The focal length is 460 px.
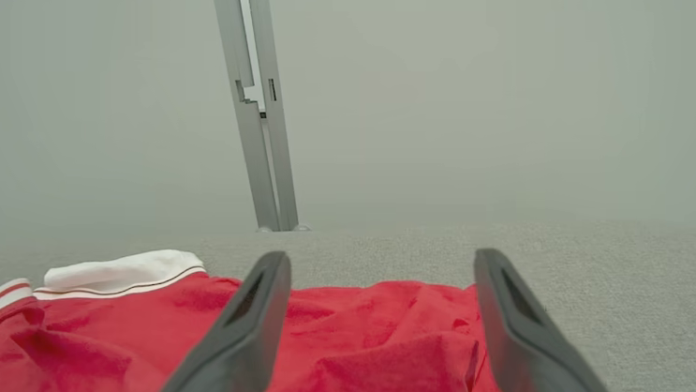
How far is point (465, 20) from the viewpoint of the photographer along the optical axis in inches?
27.79

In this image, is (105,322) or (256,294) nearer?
(256,294)

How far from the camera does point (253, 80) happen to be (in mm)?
769

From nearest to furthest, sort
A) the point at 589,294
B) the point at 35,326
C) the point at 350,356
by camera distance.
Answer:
the point at 350,356 < the point at 35,326 < the point at 589,294

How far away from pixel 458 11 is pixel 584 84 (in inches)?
9.13

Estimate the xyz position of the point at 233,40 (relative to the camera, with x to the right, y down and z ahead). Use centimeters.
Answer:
(-17.9, -24.3, 74.9)

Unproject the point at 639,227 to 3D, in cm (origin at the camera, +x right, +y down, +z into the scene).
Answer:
(32.2, 3.5, 49.4)

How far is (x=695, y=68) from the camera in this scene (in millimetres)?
704

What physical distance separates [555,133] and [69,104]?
817 mm

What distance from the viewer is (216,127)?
0.798 meters

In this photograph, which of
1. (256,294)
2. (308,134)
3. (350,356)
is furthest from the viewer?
(308,134)

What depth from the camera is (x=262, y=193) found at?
83.6 centimetres

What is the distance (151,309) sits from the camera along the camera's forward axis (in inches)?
14.69

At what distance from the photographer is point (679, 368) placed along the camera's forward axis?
0.929 ft

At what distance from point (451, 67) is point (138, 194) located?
1.936 feet

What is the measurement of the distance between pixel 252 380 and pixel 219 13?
0.744m

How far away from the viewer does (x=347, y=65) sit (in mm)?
744

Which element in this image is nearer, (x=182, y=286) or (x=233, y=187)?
(x=182, y=286)

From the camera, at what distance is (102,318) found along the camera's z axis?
37.0cm

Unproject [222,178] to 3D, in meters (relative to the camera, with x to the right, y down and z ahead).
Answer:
(-0.221, -0.029, 0.829)

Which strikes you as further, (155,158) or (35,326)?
(155,158)

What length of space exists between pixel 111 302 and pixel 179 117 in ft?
1.556

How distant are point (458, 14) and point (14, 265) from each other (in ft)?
2.172
